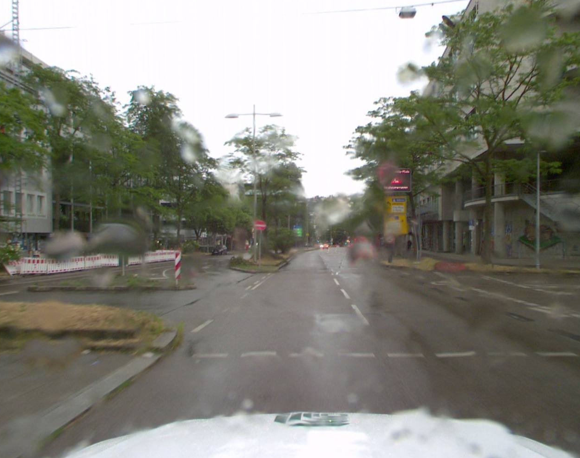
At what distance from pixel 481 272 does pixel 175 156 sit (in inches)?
1609

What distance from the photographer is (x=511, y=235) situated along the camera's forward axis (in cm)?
3566

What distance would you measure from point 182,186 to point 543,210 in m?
45.9

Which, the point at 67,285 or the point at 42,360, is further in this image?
the point at 67,285

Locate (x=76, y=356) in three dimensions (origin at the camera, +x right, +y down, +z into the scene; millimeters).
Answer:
(-3014, 1777, 6372)

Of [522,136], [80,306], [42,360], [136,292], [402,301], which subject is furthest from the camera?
[522,136]

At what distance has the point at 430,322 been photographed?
870cm

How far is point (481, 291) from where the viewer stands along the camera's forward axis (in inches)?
577

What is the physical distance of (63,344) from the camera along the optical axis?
661cm

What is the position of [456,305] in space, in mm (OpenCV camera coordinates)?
(4152, 1904, 10995)

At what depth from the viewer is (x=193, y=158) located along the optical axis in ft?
202

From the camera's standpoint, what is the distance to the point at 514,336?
7.21 meters

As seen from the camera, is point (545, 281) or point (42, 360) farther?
point (545, 281)

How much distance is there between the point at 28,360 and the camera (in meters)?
6.06

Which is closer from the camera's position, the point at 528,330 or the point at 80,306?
the point at 528,330

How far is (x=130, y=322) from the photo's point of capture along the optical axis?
728 cm

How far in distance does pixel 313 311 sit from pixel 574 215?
26518 millimetres

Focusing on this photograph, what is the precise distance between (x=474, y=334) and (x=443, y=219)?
51.4 meters

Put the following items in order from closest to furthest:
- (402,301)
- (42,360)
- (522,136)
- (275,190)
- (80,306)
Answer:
(42,360)
(80,306)
(402,301)
(522,136)
(275,190)

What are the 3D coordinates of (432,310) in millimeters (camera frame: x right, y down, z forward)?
(3320, 1877, 10261)

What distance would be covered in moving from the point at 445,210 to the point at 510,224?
63.7 ft

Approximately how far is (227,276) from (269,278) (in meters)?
2.84

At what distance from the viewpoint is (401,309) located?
10.7 m
